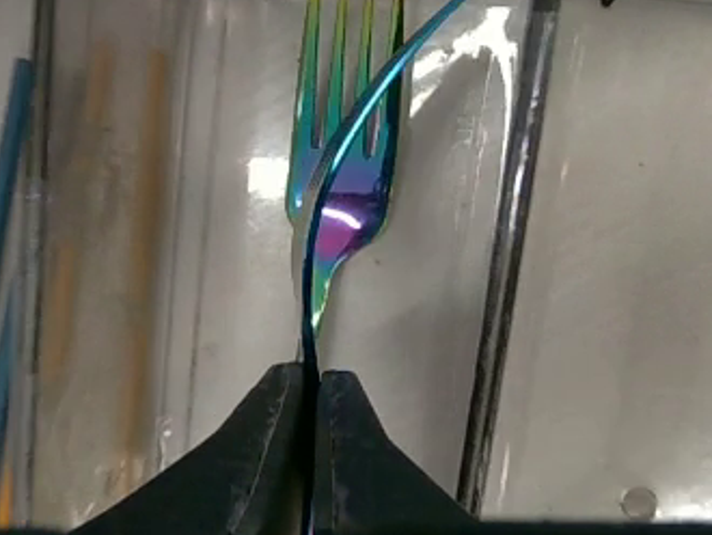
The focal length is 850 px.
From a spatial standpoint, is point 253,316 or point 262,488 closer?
point 262,488

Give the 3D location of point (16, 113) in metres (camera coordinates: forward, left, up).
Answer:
(0.200, 0.081, 0.037)

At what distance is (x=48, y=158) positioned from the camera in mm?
139

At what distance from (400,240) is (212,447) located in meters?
0.095

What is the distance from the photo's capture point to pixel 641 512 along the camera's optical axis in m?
0.189

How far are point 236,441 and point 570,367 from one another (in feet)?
0.338

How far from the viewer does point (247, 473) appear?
0.094 metres

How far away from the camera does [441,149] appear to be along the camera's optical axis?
0.185 meters

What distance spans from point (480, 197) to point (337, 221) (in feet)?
0.104

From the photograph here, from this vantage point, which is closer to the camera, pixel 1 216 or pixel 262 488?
pixel 262 488

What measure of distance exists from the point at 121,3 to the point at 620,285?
0.121m

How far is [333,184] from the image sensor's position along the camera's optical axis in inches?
7.15

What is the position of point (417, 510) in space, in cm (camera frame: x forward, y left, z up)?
(8.3, -0.6, -2.4)

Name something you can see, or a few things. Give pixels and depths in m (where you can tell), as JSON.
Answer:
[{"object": "iridescent fork", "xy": [350, 117], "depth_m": 0.180}, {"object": "clear tray", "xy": [518, 171]}]

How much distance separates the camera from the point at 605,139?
180 millimetres

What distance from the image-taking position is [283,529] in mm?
78

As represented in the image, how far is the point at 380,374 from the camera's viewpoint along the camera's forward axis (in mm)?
194

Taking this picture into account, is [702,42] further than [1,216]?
No
